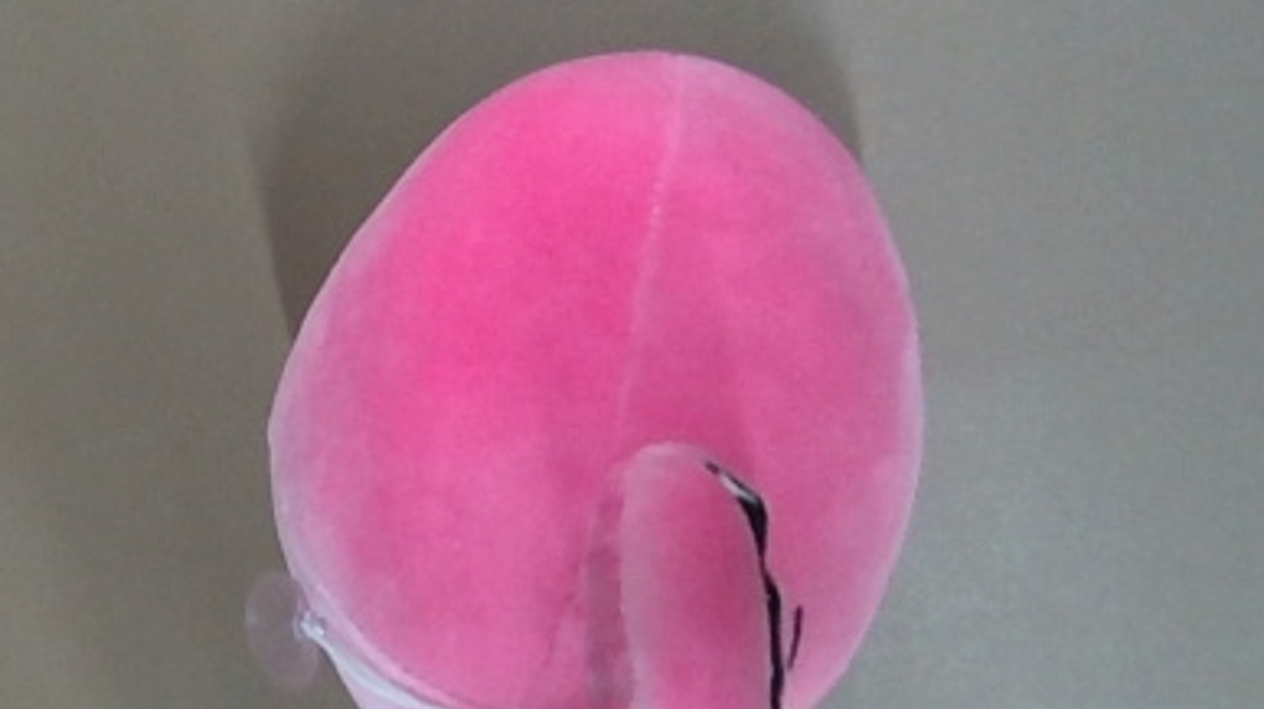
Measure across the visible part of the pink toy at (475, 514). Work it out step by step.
Physical size: about 13.4 cm
Opposite edges: (272, 427), (839, 672)
Size in pixels = sqrt((839 - 272)^2 + (672 - 427)^2) = 618 px
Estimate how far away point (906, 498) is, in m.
0.26
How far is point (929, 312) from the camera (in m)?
0.34
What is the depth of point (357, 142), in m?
0.34
